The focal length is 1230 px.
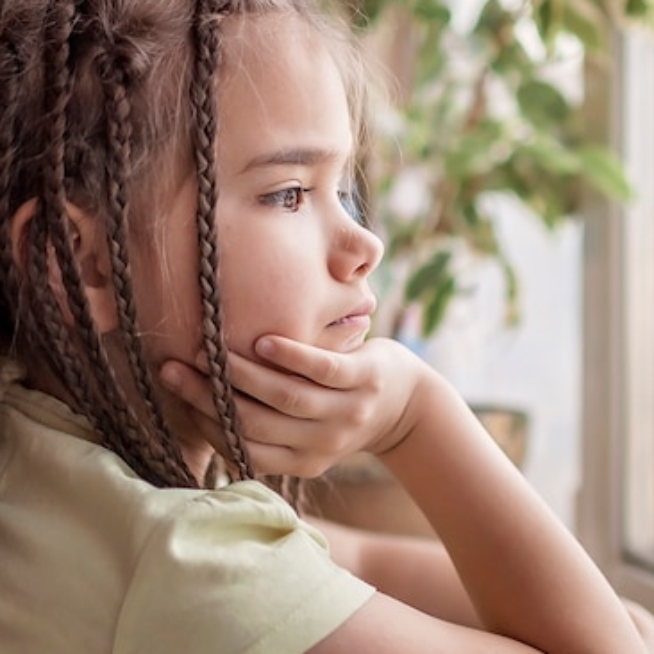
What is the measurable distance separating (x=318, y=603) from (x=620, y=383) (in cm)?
73

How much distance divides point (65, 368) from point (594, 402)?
740 mm

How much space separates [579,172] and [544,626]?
592 mm

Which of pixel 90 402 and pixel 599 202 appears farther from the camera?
pixel 599 202

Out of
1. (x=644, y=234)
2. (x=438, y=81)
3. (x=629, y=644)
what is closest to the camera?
(x=629, y=644)

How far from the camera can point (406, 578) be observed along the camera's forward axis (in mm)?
919

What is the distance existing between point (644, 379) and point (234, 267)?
2.11 feet

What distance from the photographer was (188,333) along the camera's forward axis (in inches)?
29.0

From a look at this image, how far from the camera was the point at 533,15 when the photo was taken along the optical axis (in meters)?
1.20

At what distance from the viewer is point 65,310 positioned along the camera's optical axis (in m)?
0.74

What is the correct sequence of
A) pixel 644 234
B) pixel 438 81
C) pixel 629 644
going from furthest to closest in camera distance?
pixel 438 81 → pixel 644 234 → pixel 629 644

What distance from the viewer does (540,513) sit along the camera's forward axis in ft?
2.44

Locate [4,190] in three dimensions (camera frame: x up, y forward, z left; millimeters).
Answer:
(80, 713, 188)

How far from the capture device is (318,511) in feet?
3.97

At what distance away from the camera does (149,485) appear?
2.09 ft

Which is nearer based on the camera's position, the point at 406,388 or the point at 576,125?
the point at 406,388

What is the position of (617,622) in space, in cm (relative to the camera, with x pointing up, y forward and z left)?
(-17, 69, -16)

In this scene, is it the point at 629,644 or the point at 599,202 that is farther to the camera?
the point at 599,202

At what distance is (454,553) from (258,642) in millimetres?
217

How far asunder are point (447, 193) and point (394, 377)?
68cm

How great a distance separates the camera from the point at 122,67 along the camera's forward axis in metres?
0.73

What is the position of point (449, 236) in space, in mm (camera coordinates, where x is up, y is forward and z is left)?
(105, 1435, -142)

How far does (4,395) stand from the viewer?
739 mm
